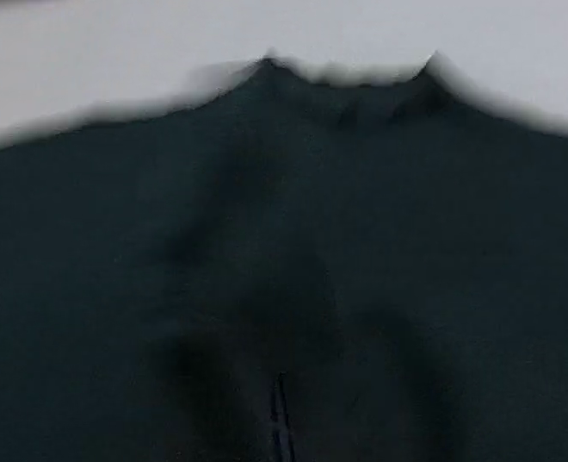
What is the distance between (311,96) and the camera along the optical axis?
33.5 centimetres

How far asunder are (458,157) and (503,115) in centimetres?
5.9

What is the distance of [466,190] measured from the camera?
27.0 centimetres

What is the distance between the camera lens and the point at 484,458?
162mm

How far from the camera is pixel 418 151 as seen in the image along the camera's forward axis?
0.29 m

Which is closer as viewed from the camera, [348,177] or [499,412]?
[499,412]

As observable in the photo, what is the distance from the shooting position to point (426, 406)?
183mm

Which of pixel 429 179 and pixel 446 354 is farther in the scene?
pixel 429 179

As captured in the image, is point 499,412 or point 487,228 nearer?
point 499,412

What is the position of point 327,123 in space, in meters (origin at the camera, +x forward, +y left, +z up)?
(0.318, -0.027, 0.065)

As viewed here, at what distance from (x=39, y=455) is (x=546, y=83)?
0.38 meters

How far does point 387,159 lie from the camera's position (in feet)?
0.96

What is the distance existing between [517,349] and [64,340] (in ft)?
0.64

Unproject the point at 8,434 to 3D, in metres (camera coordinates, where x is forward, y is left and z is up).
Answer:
(0.192, 0.116, -0.085)

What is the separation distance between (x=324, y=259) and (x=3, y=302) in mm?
161

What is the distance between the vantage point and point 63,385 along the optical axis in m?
0.21

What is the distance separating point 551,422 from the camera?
170mm
